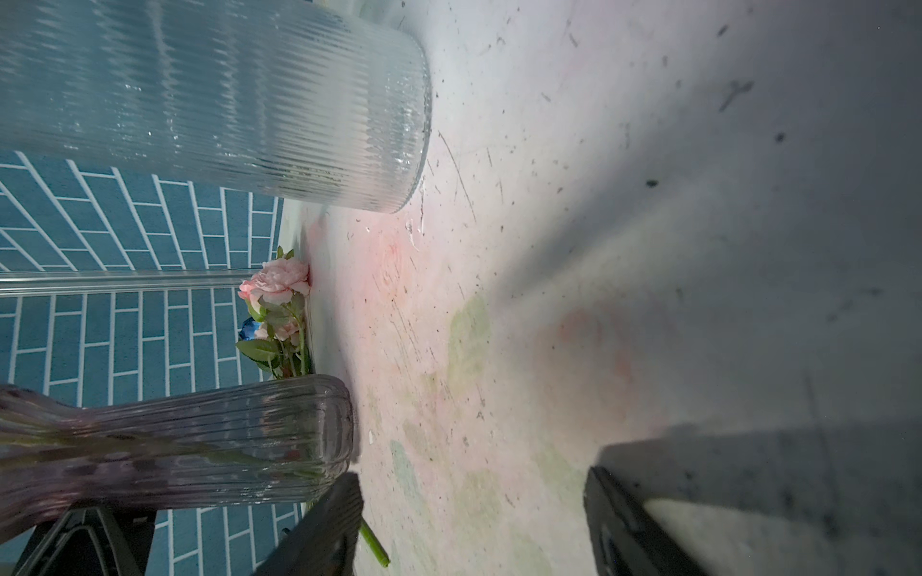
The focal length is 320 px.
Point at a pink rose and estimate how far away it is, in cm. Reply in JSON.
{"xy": [283, 277], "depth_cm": 41.3}
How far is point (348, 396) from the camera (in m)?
0.312
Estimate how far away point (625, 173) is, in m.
0.084
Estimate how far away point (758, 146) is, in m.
0.063
